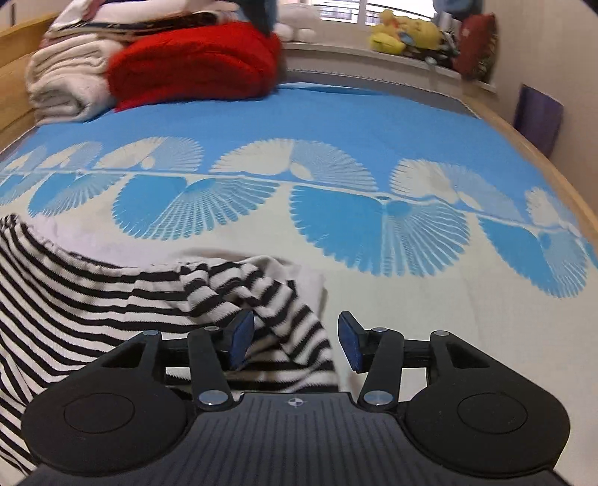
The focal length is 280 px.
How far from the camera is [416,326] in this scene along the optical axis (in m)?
0.237

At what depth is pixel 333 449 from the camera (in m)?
0.042

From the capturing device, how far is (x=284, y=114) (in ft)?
2.058

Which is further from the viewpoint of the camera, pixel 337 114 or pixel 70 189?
pixel 337 114

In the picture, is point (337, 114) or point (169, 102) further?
point (169, 102)

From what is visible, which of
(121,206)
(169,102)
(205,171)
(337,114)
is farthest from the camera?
(169,102)

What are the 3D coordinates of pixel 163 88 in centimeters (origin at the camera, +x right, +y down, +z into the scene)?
(-42.0, -51.8, 70.8)

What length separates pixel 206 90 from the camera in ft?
2.350

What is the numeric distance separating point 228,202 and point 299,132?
0.869 ft

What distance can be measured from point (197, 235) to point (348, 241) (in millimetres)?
178

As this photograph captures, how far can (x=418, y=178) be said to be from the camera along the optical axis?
1.412 feet

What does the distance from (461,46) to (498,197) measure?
102.8cm

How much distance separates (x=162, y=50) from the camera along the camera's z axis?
1.943 feet

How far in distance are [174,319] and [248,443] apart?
14.2 cm

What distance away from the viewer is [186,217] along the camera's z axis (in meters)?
0.356

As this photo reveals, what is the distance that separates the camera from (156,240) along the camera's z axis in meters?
0.312

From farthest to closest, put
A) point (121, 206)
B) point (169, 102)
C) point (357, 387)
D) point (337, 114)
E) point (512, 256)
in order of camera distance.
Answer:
1. point (169, 102)
2. point (337, 114)
3. point (121, 206)
4. point (512, 256)
5. point (357, 387)

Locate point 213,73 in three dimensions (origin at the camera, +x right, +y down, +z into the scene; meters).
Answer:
(-0.236, -0.512, 0.664)

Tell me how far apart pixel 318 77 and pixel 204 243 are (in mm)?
937

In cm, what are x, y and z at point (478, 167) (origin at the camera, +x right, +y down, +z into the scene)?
(38.9, -17.8, 48.2)

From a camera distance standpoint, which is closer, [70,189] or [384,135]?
[70,189]

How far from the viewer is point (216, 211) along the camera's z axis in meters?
0.363

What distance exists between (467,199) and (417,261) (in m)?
0.198
